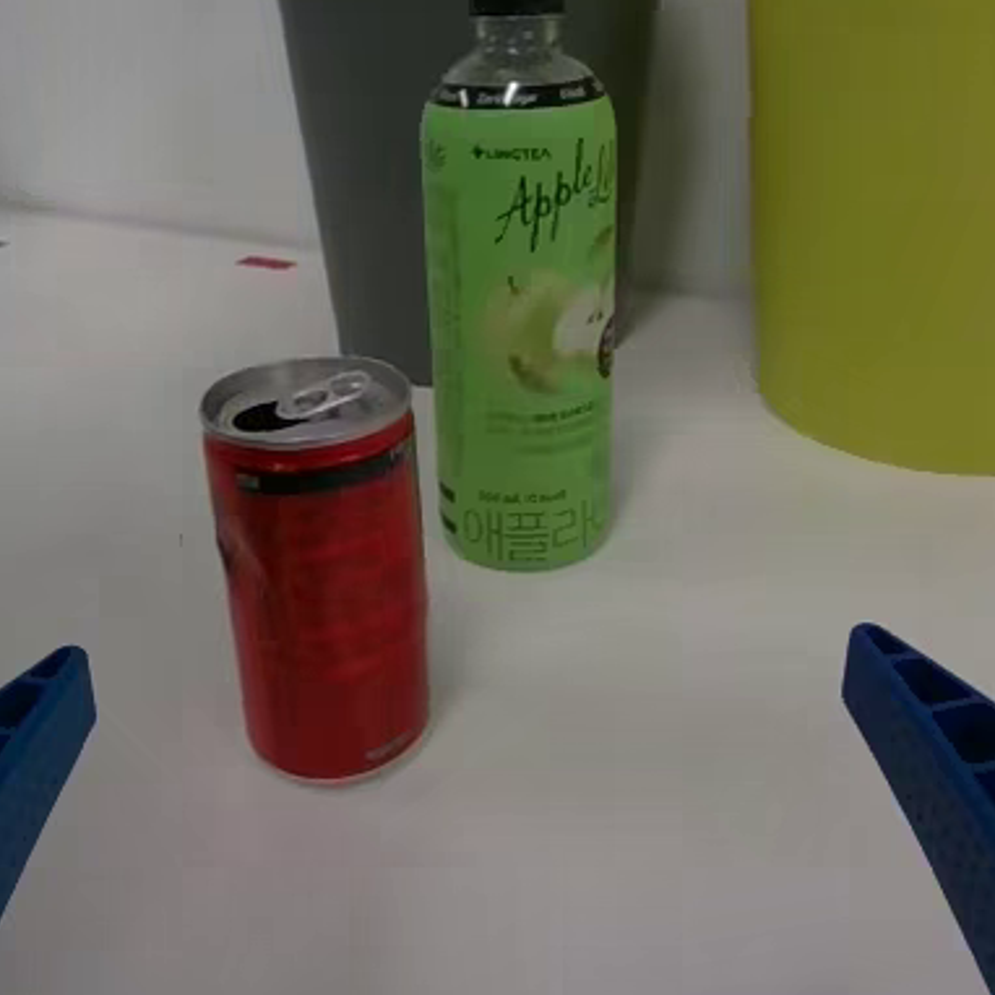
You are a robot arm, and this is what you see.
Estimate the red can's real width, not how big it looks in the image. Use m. Best guess: 0.051 m.
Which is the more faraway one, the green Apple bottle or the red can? I think the green Apple bottle.
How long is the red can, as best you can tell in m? Roughly 0.113 m at its longest.
